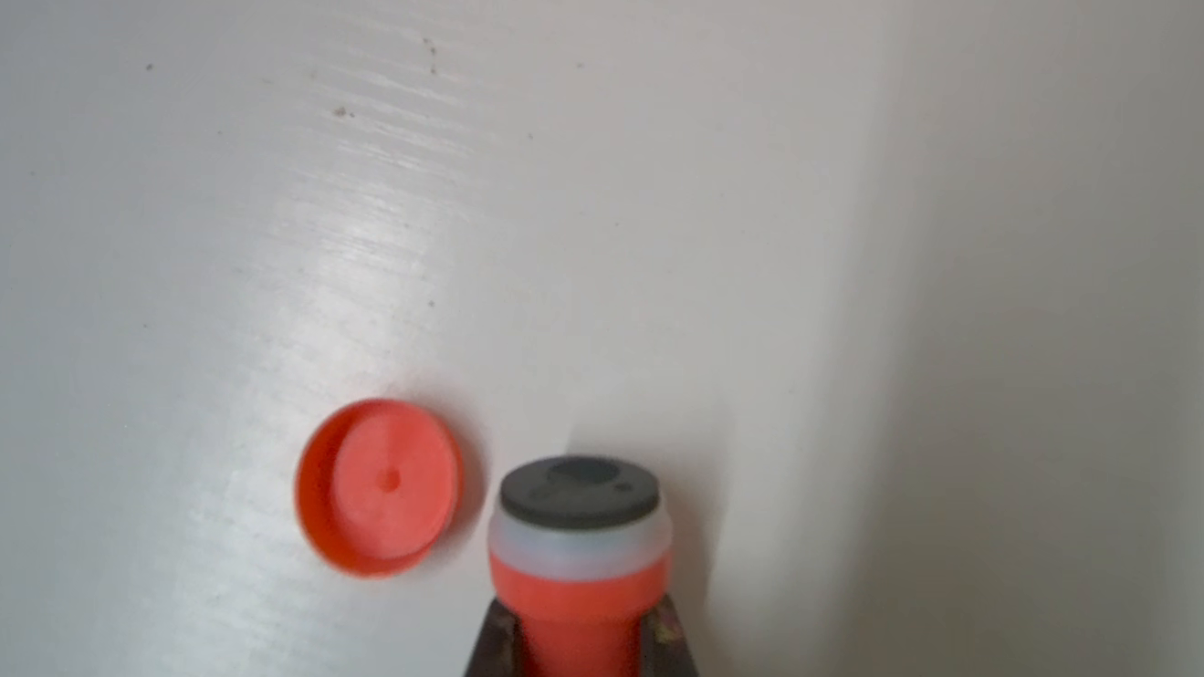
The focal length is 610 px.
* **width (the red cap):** 0.026 metres
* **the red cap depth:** 0.101 metres
